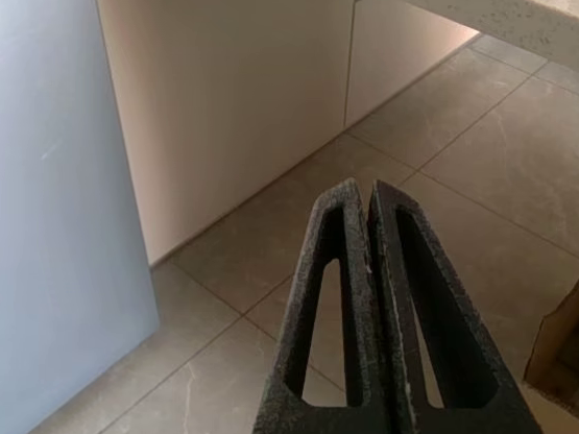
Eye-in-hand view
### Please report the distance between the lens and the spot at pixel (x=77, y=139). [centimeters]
91.6 centimeters

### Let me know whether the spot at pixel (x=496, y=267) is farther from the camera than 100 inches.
Nope

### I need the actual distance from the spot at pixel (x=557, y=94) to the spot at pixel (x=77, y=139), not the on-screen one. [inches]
58.0 inches

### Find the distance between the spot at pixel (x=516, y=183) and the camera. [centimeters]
167.3 centimeters

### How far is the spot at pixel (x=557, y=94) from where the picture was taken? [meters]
1.918 meters

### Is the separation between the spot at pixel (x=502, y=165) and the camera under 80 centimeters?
Nope

